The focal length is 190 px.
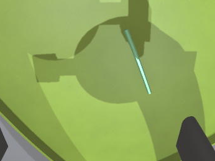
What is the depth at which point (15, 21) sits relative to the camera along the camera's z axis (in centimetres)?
13.4

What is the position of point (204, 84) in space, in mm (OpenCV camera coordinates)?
(94, 4, 165)

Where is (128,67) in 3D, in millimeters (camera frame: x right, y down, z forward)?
(17, -11, 155)

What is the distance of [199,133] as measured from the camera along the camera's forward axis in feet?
0.230

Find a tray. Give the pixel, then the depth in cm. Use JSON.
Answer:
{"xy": [78, 53], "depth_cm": 14.9}

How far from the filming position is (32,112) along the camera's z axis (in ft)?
0.577

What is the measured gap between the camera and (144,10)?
5.25 inches

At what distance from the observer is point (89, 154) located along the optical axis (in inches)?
8.10

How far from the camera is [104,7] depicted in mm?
132

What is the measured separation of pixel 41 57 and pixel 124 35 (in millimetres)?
71

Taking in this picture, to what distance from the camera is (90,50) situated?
0.148m

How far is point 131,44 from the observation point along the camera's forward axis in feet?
0.468
